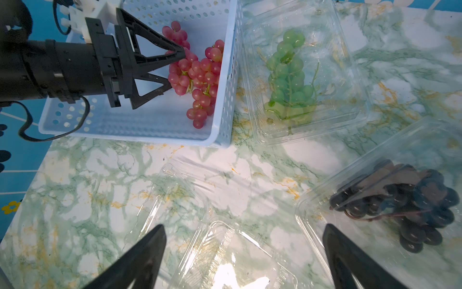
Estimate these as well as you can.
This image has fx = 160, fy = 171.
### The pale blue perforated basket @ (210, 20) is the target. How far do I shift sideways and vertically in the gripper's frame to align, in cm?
It's 6.1 cm to the left and 14.5 cm up in the gripper's frame.

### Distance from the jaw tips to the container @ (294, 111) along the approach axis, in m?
That'd be 0.158 m.

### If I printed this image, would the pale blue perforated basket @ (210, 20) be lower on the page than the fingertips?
No.

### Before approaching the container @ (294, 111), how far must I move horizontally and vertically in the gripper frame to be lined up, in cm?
Aligning the claw with the container @ (294, 111) in the gripper's own frame takes 7.5 cm to the right and 2.1 cm up.

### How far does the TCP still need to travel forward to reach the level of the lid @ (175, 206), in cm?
13.2 cm more.

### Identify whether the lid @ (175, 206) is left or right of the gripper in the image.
The answer is left.

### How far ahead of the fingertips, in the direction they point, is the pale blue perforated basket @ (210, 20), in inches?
Approx. 12.6 in.

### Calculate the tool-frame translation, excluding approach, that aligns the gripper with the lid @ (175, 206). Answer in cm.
The sideways and vertical offset from the gripper's axis to the lid @ (175, 206) is 10.9 cm to the left and 12.3 cm down.

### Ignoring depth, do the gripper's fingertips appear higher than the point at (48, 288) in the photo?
Yes.

